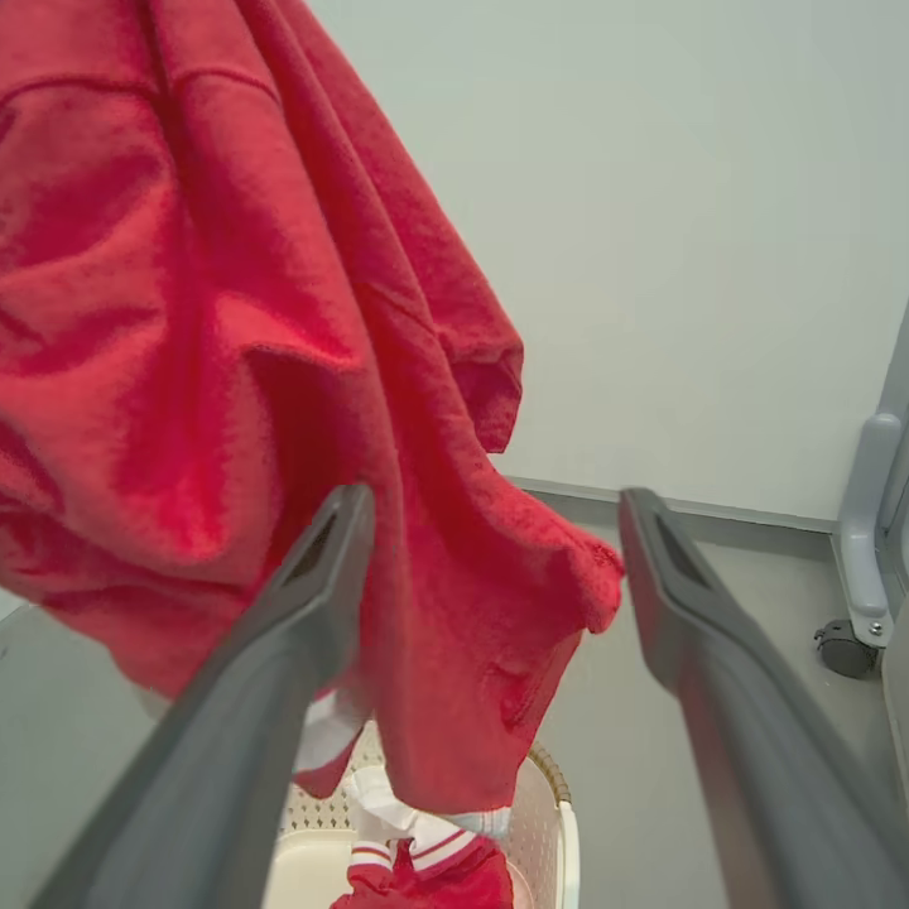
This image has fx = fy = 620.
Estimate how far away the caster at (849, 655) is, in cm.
63.0
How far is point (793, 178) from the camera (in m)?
0.64
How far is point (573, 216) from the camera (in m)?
0.73
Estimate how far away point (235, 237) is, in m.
0.11
